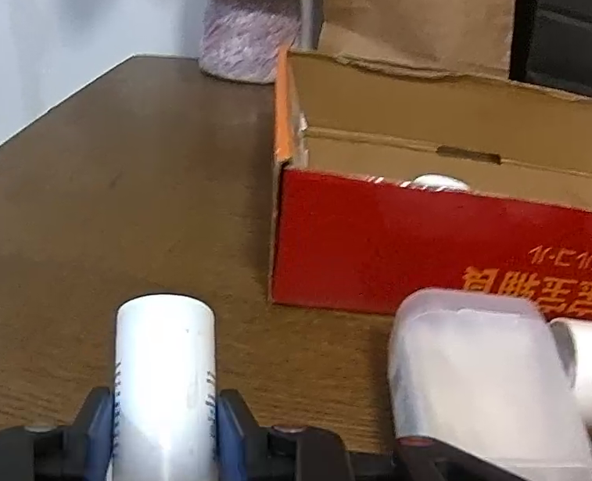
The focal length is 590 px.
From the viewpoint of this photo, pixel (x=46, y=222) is 31.5 centimeters away.
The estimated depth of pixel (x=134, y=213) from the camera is 33.6 centimeters.
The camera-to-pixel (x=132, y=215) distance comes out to 33.3 centimeters.
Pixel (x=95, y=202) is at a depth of 34.1 centimeters.
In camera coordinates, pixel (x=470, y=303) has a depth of 22.1 centimeters.
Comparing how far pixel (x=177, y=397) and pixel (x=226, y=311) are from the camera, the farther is pixel (x=226, y=311).
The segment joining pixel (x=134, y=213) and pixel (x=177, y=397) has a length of 21.9 centimeters.
